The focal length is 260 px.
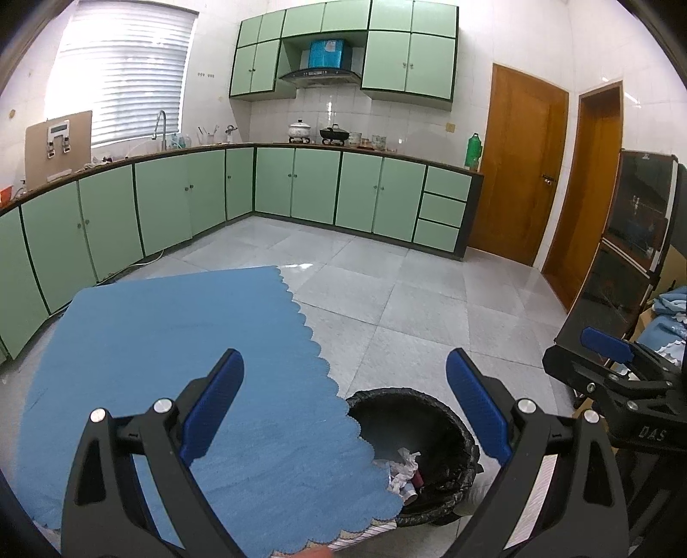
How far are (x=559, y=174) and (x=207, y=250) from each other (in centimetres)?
343.3

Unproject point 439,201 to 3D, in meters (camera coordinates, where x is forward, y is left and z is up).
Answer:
(2.020, -0.762, 0.657)

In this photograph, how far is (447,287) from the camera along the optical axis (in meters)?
1.741

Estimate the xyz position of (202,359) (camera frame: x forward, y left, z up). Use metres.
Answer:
(0.343, 0.218, -0.118)

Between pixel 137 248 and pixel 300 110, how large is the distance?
2251mm

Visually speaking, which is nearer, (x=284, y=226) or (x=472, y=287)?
(x=472, y=287)

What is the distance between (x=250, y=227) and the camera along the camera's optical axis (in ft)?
7.782

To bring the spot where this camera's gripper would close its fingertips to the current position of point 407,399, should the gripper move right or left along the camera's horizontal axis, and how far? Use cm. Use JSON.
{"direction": "right", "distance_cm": 14.7}

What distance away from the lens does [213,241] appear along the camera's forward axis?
2010mm

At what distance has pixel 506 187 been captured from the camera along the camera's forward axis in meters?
2.214

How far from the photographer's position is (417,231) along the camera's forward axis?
2.193 metres

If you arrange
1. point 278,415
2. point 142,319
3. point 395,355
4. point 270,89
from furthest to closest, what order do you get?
point 270,89 > point 395,355 > point 142,319 > point 278,415

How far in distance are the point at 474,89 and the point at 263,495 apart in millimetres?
3032

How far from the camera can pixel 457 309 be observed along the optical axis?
1.509m

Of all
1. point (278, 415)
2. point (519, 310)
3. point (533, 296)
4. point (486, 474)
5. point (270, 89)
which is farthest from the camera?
point (270, 89)

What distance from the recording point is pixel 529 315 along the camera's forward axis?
1529 millimetres

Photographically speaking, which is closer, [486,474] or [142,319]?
[142,319]

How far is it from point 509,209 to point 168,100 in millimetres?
3529

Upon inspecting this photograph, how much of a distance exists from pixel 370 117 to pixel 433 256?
1.577 metres

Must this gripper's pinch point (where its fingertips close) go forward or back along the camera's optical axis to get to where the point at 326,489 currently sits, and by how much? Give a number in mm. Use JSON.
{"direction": "forward", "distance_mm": 83}

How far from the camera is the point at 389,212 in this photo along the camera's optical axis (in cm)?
220.3

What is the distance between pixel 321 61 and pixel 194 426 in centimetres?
296.4

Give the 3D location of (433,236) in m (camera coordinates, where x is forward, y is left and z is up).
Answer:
(2.165, -0.749, 0.385)

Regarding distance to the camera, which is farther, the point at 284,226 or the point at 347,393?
the point at 284,226

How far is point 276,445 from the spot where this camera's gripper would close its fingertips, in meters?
0.211

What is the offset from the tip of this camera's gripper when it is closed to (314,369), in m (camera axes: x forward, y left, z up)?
(0.230, 0.045, -0.091)

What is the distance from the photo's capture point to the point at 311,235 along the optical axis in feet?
7.564
